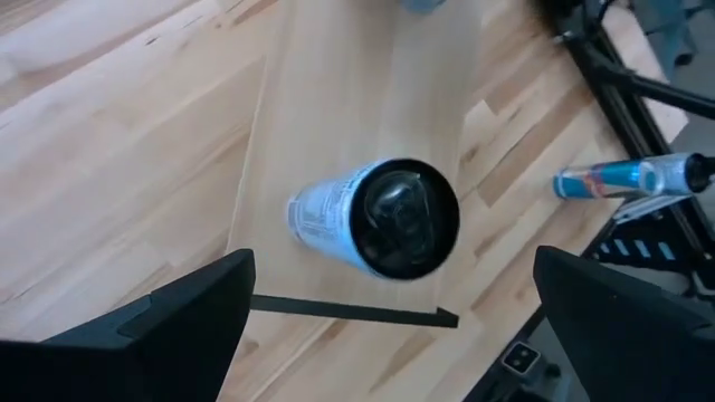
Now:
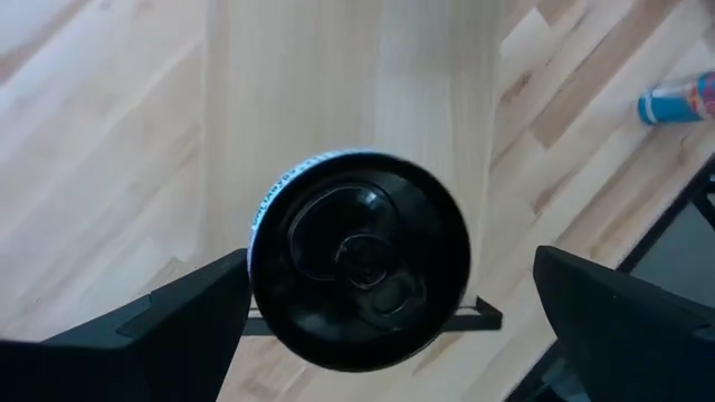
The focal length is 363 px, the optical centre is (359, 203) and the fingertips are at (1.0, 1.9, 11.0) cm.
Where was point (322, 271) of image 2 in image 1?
[382, 224]
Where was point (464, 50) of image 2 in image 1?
[441, 120]
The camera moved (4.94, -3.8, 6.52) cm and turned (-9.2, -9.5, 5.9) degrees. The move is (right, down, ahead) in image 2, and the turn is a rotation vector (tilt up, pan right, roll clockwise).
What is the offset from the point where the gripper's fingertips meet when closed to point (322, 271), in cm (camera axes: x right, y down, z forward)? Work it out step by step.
In image 1: (382, 224)
Lens distortion: small
Corrected for the turn = (382, 224) rotated by (9.2, 9.5, -5.9) degrees = (443, 160)
Disparity in x = 443 - 322 = 121 px
Pixels from centre = 443 - 359 = 84 px
Depth = (focal length * move right - pixels from centre * move ahead) / disparity = (363 * 4.94 - 84 * 6.52) / 121 = (1793.22 - 547.68) / 121 = 1245.54 / 121 = 10.3 cm
Right of the camera = (x - centre x) * depth / focal length = (322 - 359) * 10.3 / 363 = -1.0 cm
Down from the camera = (y - centre y) * depth / focal length = (271 - 203) * 10.3 / 363 = 1.9 cm
From the fingertips = (right, down, depth) - fingertips = (-1.0, 1.9, 10.3) - (1.0, 1.9, 11.0) = (-2.0, 0.0, -0.7) cm
Would the fingertips close on that exact spot? maybe
